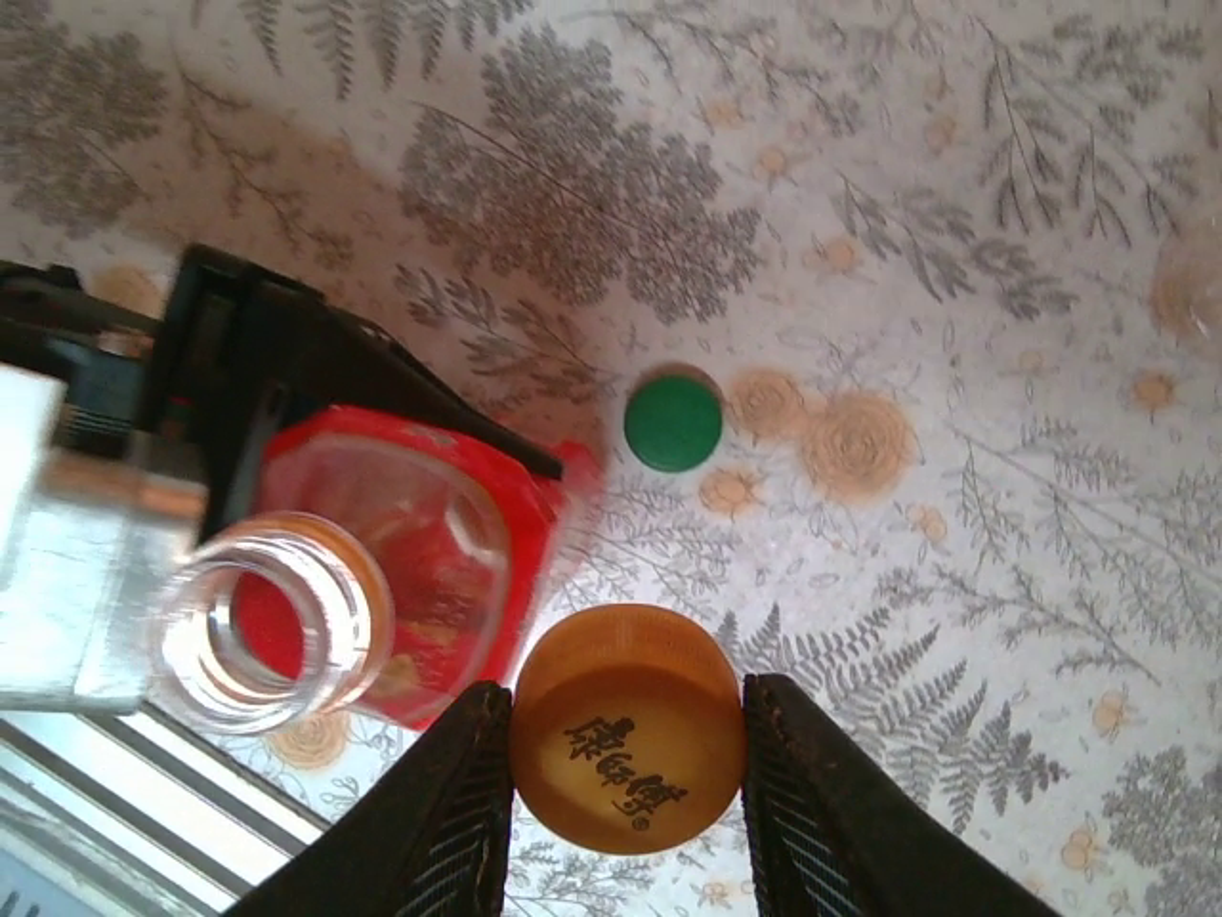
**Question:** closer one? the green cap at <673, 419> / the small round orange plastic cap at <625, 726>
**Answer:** The small round orange plastic cap, by the look of it.

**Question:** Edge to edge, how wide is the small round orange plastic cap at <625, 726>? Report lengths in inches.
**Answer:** roughly 1.1 inches

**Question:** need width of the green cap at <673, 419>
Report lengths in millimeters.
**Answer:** Around 39 millimeters across.

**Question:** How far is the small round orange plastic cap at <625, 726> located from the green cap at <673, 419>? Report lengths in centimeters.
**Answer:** Roughly 22.2 centimeters.

